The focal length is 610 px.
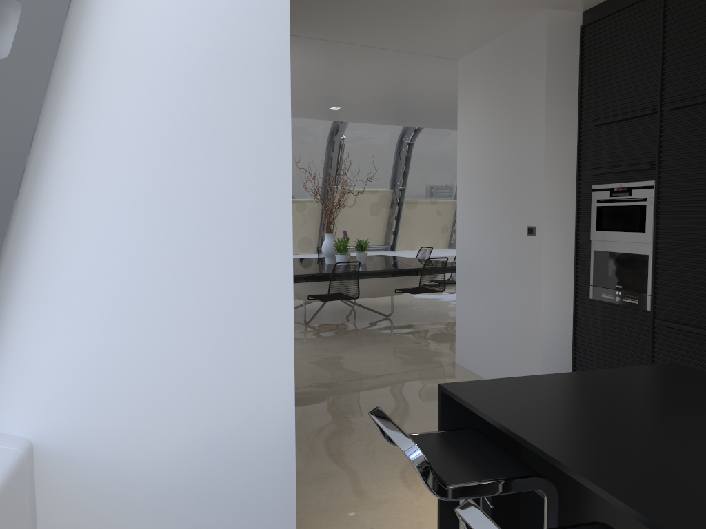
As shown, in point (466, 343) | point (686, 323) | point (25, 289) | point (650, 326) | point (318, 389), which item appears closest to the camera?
point (25, 289)

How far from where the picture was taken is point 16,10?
2135 mm

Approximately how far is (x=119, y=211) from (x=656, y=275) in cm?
314

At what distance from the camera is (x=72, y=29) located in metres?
2.18

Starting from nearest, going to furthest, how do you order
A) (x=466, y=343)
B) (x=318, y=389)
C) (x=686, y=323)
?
1. (x=686, y=323)
2. (x=318, y=389)
3. (x=466, y=343)

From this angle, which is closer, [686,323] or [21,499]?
[21,499]

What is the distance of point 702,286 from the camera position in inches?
136

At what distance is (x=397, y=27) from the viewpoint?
476 cm

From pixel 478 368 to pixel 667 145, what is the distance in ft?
8.50

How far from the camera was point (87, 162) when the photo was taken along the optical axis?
2230mm

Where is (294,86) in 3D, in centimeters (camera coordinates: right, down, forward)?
(-67, -201, 690)

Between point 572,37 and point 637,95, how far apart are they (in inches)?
31.1

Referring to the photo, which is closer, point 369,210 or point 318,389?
point 318,389

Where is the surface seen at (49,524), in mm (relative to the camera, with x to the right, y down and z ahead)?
(-1140, 977, 2295)

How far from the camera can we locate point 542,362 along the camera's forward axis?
179 inches

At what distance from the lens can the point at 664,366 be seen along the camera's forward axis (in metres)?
2.39

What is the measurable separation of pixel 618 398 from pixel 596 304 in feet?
8.27

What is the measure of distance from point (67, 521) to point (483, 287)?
3875mm

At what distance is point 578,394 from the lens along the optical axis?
6.64 feet

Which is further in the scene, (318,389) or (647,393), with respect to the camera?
(318,389)

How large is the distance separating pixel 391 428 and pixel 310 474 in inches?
73.5

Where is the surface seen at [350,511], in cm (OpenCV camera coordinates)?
(-1, 121, 300)

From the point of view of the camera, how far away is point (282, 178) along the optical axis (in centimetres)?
241
